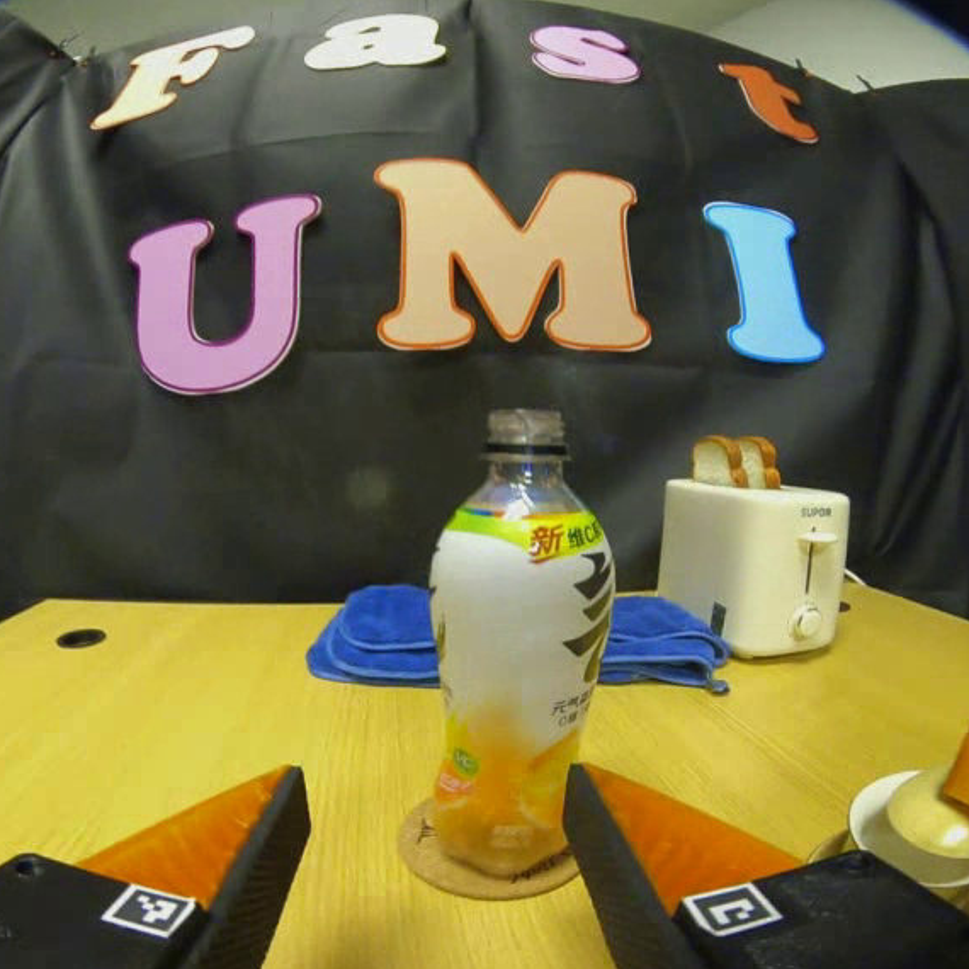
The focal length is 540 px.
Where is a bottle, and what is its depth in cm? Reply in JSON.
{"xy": [519, 648], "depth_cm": 14.8}
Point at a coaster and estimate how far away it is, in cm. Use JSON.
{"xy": [468, 883], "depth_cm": 17.8}
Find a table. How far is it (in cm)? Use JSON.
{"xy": [67, 733], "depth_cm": 28.3}
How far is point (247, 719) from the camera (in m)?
0.334
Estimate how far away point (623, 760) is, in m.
0.273
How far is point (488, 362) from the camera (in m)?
0.623
